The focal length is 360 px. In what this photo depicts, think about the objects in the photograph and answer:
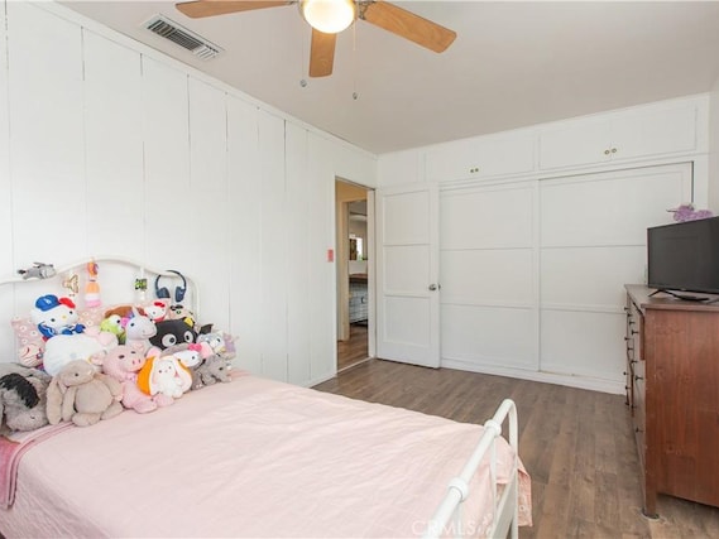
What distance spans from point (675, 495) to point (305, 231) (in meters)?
3.06

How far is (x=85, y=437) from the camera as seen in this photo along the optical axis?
138cm

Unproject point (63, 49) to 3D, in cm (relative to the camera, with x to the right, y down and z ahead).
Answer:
(-154, -115, 192)

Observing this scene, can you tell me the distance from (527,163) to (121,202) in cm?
343

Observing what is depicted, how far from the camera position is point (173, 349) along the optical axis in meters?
1.91

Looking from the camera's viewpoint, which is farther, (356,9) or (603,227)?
(603,227)

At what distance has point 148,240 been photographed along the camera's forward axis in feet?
7.44

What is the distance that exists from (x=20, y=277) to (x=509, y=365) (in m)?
3.86

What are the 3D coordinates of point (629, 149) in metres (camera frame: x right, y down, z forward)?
(2.37, -1.05, 3.04)

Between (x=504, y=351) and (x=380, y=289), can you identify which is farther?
(x=380, y=289)

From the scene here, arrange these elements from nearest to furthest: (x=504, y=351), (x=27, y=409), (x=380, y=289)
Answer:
(x=27, y=409), (x=504, y=351), (x=380, y=289)

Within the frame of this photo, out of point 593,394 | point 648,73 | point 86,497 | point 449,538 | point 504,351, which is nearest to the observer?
point 449,538

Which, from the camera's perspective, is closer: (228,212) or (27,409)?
(27,409)

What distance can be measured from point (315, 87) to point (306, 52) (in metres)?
0.45

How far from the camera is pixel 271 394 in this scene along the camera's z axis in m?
1.78

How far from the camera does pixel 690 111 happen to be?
279 cm

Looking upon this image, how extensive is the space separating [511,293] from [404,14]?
2.96 m

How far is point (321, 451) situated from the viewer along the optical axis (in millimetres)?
1250

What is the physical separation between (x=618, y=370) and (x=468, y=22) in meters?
3.14

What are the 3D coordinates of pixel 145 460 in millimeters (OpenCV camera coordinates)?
(-704, 632, 1212)

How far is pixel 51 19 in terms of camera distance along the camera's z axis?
1.88 m

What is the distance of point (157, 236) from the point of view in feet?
7.58

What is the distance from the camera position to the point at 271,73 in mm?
2516
